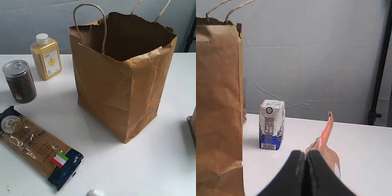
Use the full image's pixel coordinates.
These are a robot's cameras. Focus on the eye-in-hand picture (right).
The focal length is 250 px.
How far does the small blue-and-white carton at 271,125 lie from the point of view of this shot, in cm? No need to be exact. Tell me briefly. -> Roughly 51 cm from the viewpoint.
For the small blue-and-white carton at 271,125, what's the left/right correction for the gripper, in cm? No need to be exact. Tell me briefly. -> Close to 6 cm to the left.
